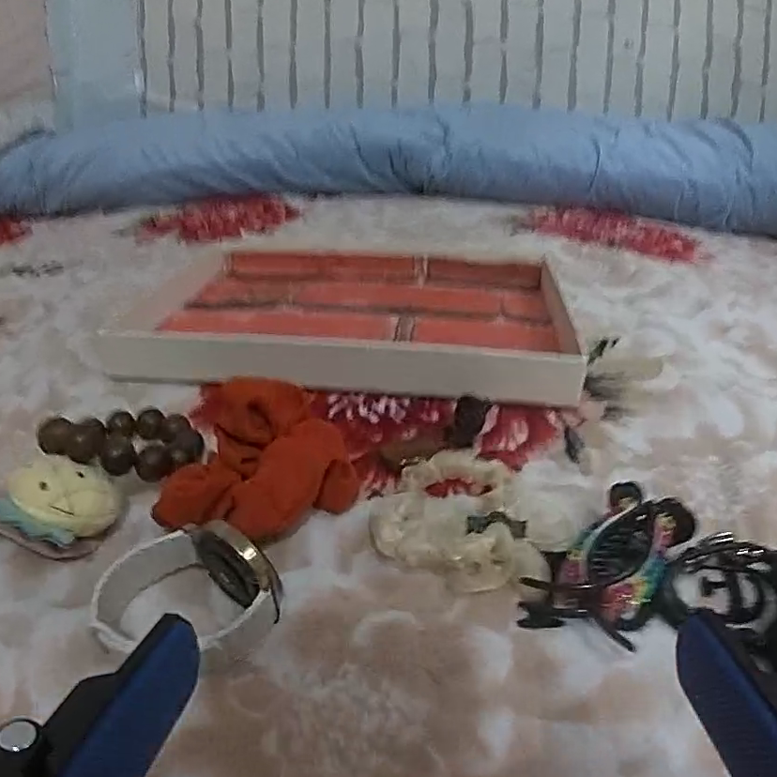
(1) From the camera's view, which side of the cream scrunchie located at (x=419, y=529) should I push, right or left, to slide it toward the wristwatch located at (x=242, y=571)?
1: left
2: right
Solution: 2
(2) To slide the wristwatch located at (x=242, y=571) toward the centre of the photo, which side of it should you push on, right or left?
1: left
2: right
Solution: 1
